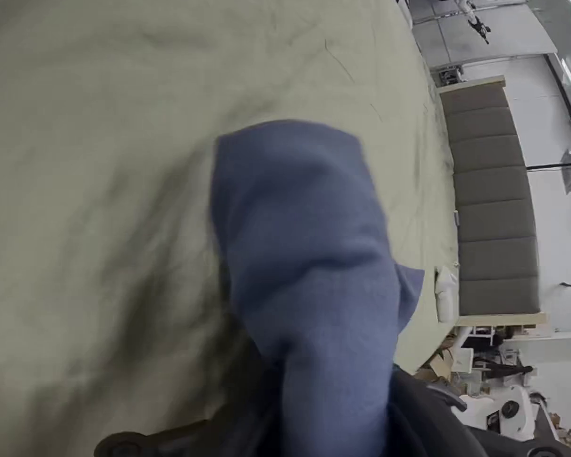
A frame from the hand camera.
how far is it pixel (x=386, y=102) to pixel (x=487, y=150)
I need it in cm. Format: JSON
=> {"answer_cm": 95.2}
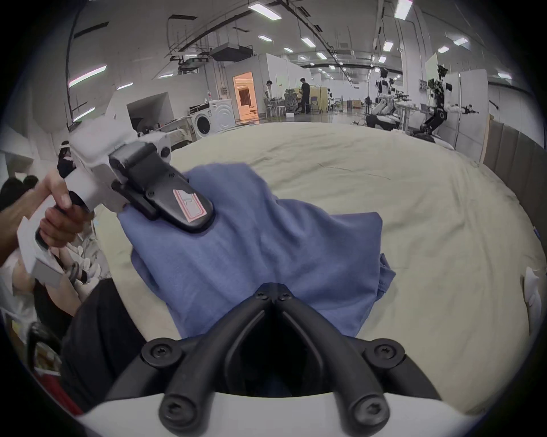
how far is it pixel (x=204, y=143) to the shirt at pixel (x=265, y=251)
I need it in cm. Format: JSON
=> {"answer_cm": 82.6}
